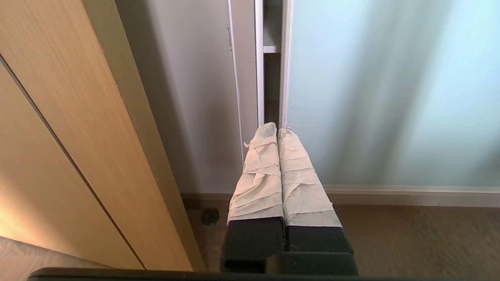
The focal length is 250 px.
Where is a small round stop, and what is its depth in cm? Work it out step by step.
Position in the image: (210, 216)
Edges: (200, 216), (219, 216)
Span in pixels = 219 - 200 = 19 px
Actual span: about 6.7 cm
Distance from the camera = focal length * actual span / span in pixels = 250 * 6.7 / 19 = 88.2 cm
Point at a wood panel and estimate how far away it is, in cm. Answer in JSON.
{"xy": [62, 135], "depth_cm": 38.0}
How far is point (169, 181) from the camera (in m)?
0.432
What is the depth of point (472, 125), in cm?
68.4
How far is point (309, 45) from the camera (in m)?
0.566
